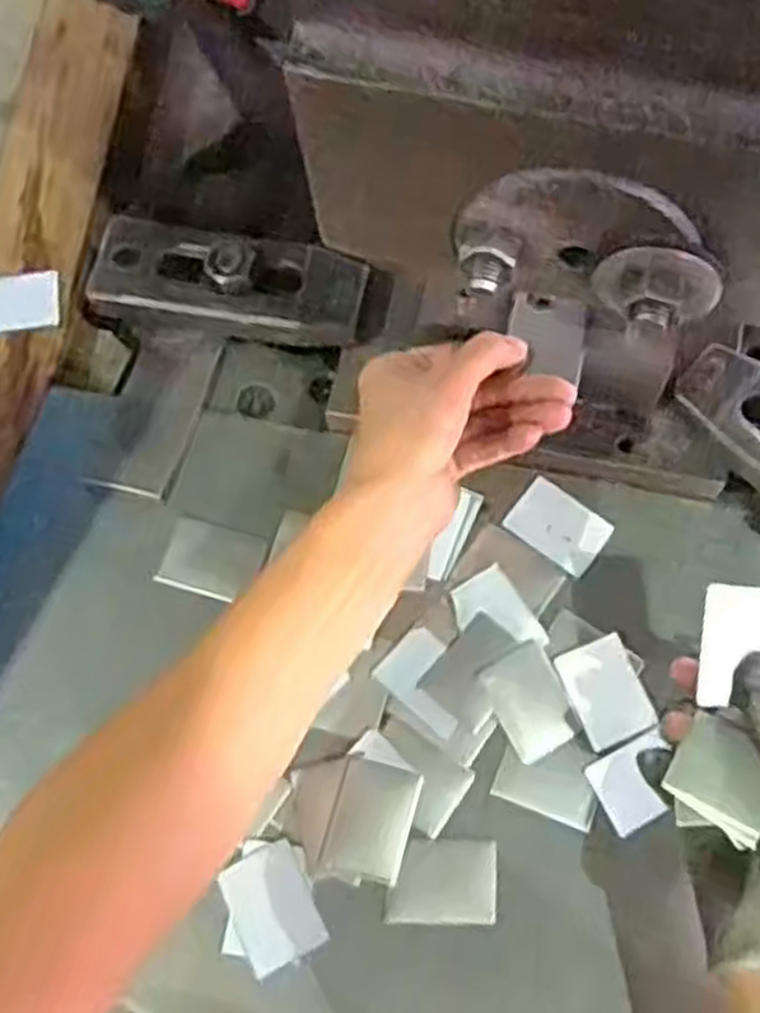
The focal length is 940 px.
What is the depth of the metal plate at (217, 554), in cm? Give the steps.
Edges: (167, 541), (259, 569)
True size ~ 4.8 cm
Apparent size = sqrt((259 - 167)**2 + (569 - 541)**2) = 96 px
Distance from the camera = focal length * true size / apparent size = 940 * 4.8 / 96 = 47.0 cm
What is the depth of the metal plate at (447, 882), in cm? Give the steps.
Edges: (385, 896), (497, 896)
True size ~ 5.0 cm
Apparent size = 497 - 385 = 112 px
Distance from the camera = focal length * true size / apparent size = 940 * 5.0 / 112 = 42.0 cm
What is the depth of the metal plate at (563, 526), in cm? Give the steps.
Edges: (518, 497), (598, 554)
True size ~ 5.0 cm
Apparent size = sqrt((598 - 518)**2 + (554 - 497)**2) = 98 px
Distance from the camera = focal length * true size / apparent size = 940 * 5.0 / 98 = 48.0 cm
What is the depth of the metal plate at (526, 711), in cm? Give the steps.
Edges: (505, 655), (554, 751)
True size ~ 5.1 cm
Apparent size = sqrt((554 - 505)**2 + (751 - 655)**2) = 108 px
Distance from the camera = focal length * true size / apparent size = 940 * 5.1 / 108 = 44.4 cm
